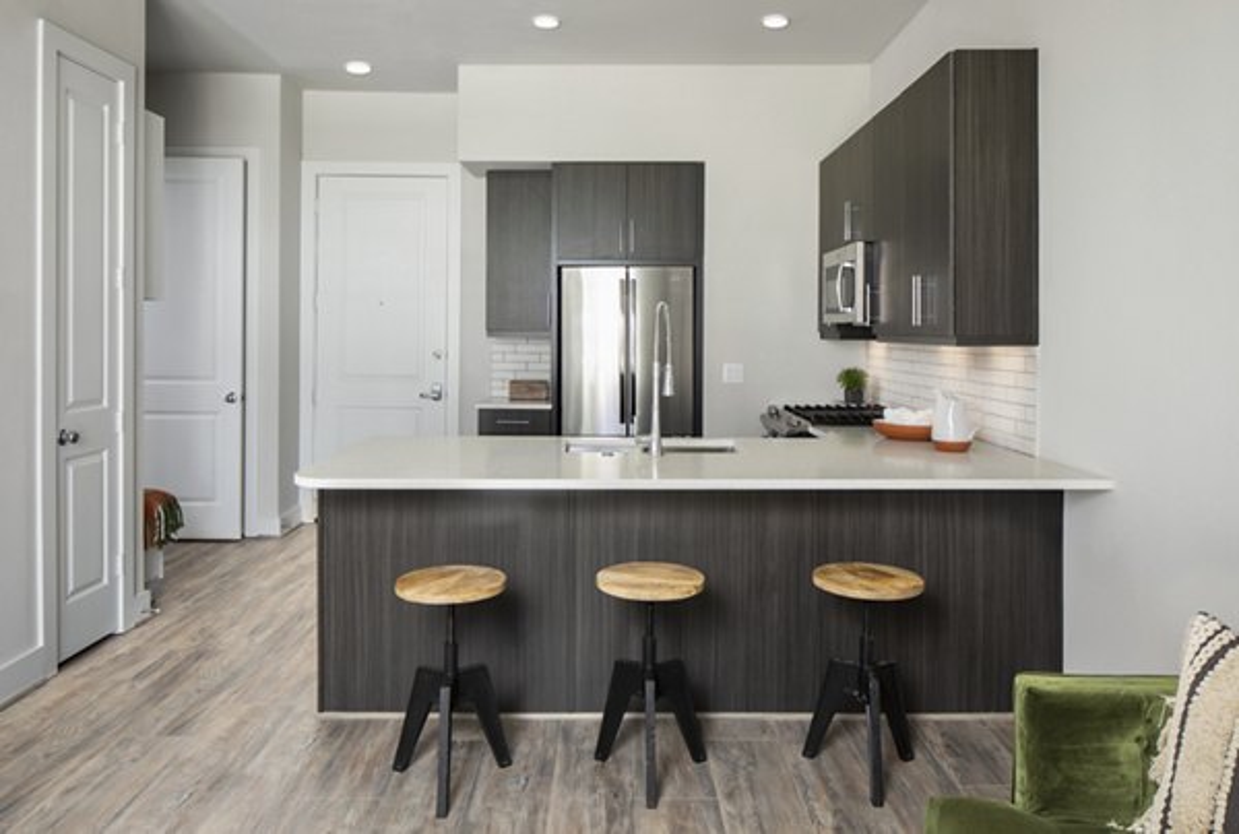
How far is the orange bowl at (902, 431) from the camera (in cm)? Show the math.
Edge pixels: (873, 428), (931, 434)
Actual span ≈ 24.9 cm
Span in the image = √((931 − 873)² + (434 − 428)²) = 58 px
Focal length ≈ 1000 px
Distance from the camera = focal length × actual span ÷ span in the image = 1000 × 24.9 ÷ 58 = 429.3 cm
